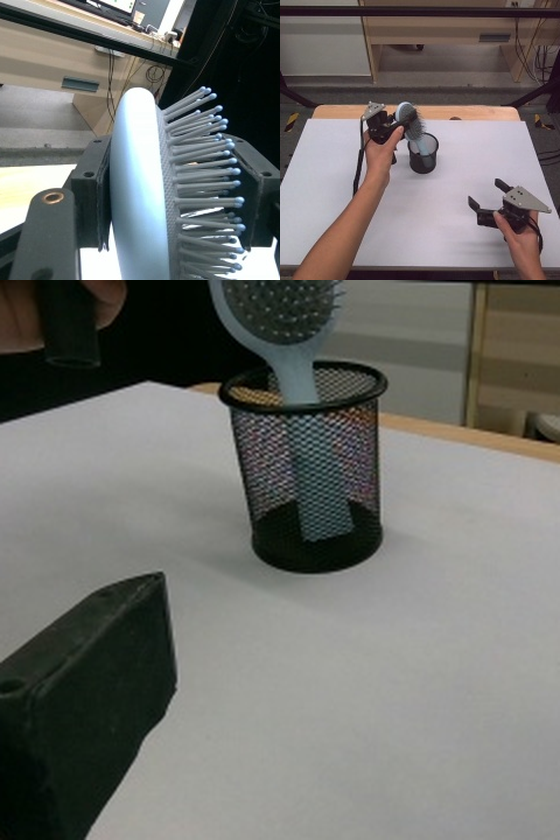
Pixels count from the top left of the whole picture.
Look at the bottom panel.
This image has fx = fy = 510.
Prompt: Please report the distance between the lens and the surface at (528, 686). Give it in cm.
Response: ~20.4 cm.

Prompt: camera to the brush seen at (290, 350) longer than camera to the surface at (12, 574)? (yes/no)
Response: No.

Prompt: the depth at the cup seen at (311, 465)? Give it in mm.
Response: ~261 mm.

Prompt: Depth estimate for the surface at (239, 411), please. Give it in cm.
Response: ~26.1 cm.

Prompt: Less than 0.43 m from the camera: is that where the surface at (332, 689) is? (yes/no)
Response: Yes.

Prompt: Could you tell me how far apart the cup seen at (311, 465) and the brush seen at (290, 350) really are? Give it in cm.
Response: ~7.0 cm.

